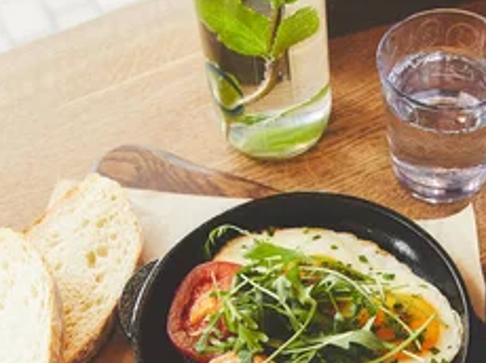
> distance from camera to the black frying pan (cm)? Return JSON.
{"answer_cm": 95.9}
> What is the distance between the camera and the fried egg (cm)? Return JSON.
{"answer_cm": 89.7}
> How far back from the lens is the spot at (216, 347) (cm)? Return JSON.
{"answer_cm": 87.5}
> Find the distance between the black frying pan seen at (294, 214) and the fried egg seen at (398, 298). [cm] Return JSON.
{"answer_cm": 9.7}
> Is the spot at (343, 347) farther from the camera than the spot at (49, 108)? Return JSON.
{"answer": false}
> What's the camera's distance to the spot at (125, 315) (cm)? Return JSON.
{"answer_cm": 91.2}
